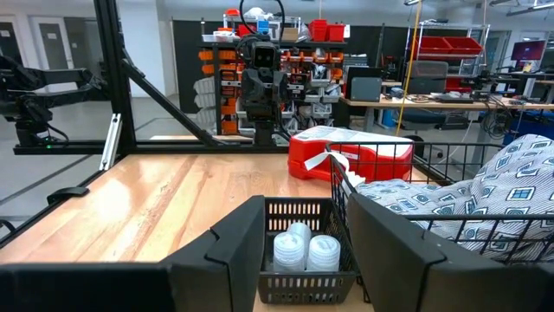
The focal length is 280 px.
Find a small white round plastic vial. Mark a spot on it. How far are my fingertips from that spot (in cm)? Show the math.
Where the fingertips would meet: at (305, 207), depth ≈ 10.9 cm
Small white round plastic vial: at (324, 254), depth ≈ 28.5 cm
Ahead = object depth - fingertip depth = 28.5 - 10.9 = 17.6 cm
Right of the fingertips ≈ 3.6 cm
Down from the fingertips ≈ 7.7 cm
Distance = √(ahead² + right² + down²) = √(17.6² + 3.6² + 7.7²) = 19.5 cm
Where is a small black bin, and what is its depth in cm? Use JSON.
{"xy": [295, 287], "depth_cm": 28.9}
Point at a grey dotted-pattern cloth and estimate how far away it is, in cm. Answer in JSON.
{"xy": [511, 187], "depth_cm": 30.2}
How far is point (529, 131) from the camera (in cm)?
249.8
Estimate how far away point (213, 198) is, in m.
0.520
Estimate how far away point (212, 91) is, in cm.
285.9
